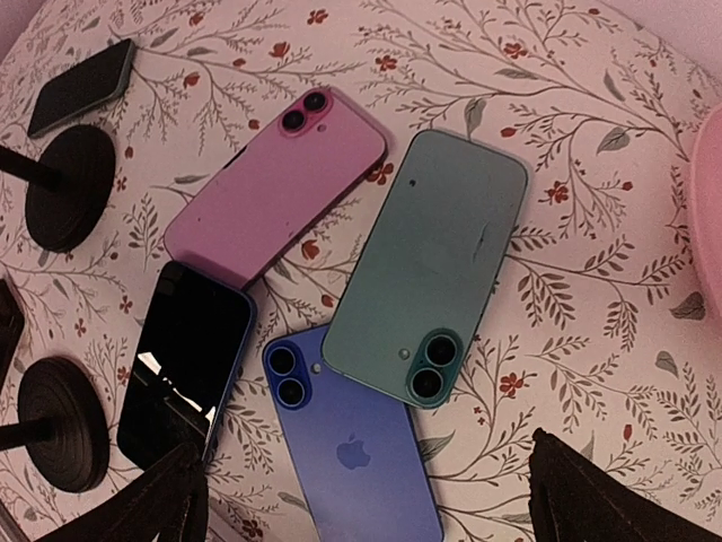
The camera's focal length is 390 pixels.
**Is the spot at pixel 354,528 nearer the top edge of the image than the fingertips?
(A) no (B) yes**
(A) no

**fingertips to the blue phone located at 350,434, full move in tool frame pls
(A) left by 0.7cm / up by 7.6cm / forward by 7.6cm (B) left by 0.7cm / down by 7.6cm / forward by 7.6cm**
(B) left by 0.7cm / down by 7.6cm / forward by 7.6cm

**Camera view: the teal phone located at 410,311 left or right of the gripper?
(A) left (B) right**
(B) right

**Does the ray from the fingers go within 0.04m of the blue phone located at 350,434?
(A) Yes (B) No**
(B) No

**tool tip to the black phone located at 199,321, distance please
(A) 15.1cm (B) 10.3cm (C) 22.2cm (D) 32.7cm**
(A) 15.1cm

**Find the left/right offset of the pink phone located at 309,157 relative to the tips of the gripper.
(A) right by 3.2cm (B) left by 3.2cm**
(B) left by 3.2cm

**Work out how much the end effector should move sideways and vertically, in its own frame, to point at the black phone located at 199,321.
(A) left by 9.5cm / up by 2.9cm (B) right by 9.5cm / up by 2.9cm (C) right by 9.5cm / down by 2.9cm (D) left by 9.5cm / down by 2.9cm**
(D) left by 9.5cm / down by 2.9cm

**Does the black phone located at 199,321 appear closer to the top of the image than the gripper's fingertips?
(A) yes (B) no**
(A) yes

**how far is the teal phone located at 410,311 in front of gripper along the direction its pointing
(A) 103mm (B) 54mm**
(A) 103mm

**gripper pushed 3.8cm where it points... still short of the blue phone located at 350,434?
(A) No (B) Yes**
(B) Yes

